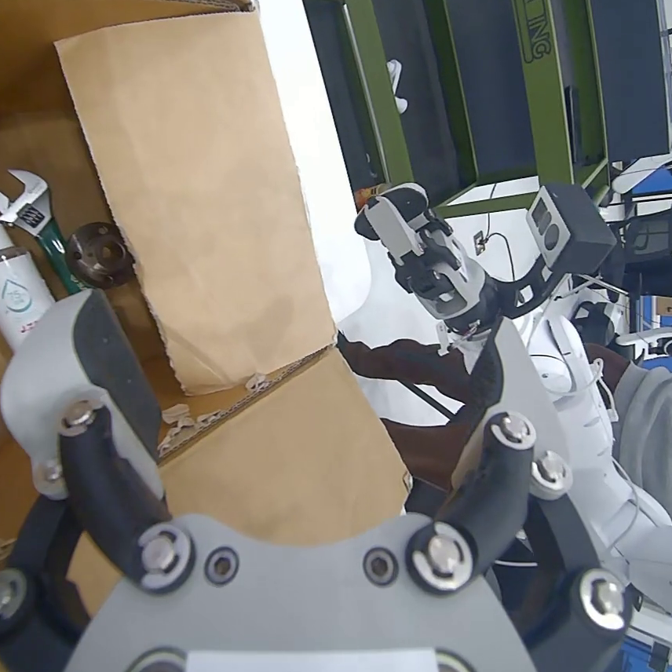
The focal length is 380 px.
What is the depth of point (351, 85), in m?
1.189
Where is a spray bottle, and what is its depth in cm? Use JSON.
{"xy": [4, 275], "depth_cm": 24.8}
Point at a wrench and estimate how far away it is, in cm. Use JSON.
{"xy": [27, 202], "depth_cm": 27.8}
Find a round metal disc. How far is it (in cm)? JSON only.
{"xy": [96, 253], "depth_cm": 30.2}
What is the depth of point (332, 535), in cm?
22.5
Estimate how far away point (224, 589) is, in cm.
5.4
